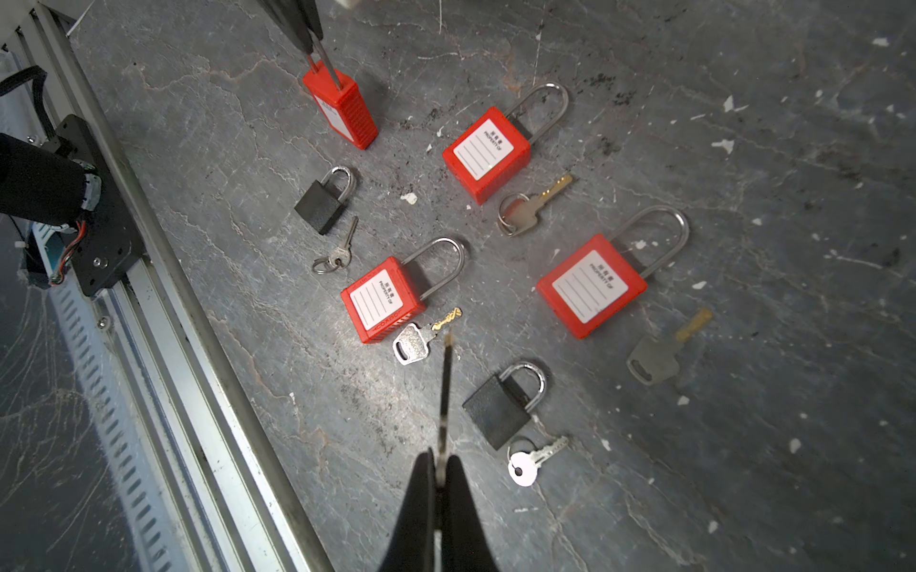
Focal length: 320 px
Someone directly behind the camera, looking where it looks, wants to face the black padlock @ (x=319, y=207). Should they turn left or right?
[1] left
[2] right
[1] left
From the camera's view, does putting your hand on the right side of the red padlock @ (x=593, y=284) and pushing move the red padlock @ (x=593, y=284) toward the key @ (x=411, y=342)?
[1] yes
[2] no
[1] yes
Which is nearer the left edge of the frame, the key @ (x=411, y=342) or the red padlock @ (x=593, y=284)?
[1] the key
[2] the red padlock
[1] the key
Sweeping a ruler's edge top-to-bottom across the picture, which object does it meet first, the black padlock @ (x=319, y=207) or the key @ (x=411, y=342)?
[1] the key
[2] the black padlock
[2] the black padlock
